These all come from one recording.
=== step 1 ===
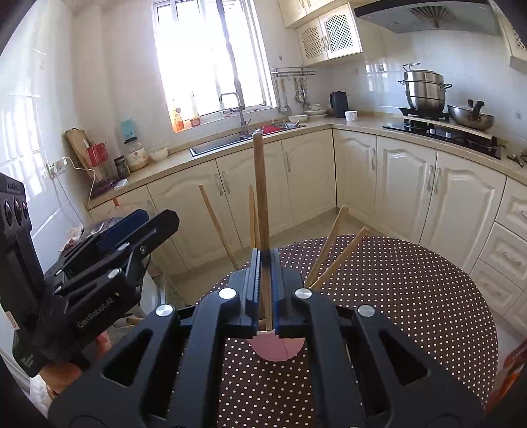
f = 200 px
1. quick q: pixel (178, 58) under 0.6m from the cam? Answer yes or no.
no
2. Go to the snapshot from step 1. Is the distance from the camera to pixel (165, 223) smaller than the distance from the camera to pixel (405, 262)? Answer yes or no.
yes
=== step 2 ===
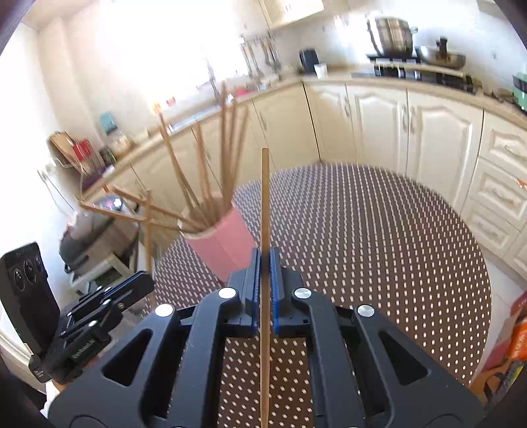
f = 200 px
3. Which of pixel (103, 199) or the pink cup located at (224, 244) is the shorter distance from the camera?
That would be the pink cup located at (224, 244).
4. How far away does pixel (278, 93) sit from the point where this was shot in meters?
Somewhere near 1.25m.
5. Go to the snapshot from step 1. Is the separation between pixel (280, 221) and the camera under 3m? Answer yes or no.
yes
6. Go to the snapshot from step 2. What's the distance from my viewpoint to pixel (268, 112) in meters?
Looks like 1.28m.
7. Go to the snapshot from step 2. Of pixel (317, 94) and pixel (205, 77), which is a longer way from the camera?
I think pixel (205, 77).
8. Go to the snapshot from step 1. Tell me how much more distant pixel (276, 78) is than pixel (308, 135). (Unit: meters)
Roughly 0.33m farther from the camera.
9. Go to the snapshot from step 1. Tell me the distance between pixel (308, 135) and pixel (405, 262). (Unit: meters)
Somewhere around 1.14m.
